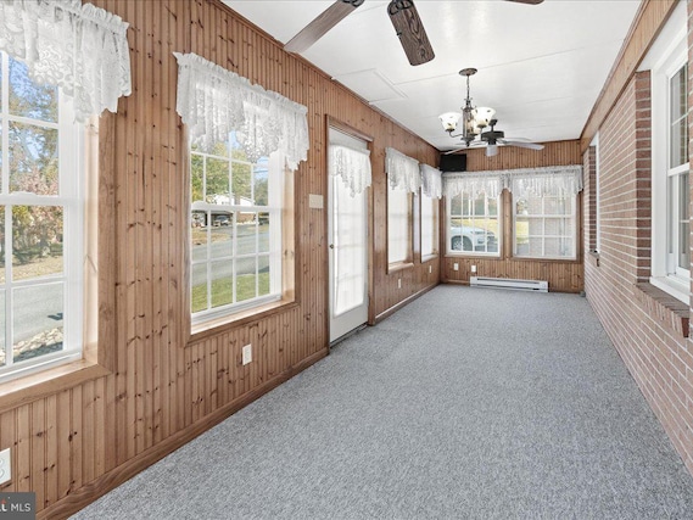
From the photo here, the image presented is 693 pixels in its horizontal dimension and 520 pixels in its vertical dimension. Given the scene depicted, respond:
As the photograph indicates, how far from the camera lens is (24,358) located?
174cm

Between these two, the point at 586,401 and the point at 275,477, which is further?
the point at 586,401

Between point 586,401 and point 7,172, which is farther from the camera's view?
point 586,401

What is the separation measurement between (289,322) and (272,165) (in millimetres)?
1293

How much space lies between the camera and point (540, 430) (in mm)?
2476

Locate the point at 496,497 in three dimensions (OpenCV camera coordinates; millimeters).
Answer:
(693, 1100, 1882)

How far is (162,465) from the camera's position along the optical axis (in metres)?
2.13

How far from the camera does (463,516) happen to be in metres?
1.76

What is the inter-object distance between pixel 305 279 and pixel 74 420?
204 centimetres

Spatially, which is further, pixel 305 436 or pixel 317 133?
pixel 317 133

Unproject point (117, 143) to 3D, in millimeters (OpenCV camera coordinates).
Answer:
(-1113, -568, 1946)

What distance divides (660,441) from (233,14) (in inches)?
146

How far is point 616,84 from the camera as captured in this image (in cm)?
370

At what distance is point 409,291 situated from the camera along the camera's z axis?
630cm

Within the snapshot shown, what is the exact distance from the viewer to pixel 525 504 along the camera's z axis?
1834mm

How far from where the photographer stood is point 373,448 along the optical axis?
2.28m

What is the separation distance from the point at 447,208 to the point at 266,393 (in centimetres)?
612

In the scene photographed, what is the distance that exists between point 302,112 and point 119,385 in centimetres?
239

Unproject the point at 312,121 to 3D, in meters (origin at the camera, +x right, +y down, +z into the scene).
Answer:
(-0.31, -1.25, 3.64)

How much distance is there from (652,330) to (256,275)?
2.80 meters

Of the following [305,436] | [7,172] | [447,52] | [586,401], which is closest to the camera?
[7,172]

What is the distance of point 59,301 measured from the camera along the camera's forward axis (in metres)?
1.85

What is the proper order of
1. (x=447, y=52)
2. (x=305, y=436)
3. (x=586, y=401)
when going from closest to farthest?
(x=305, y=436)
(x=586, y=401)
(x=447, y=52)
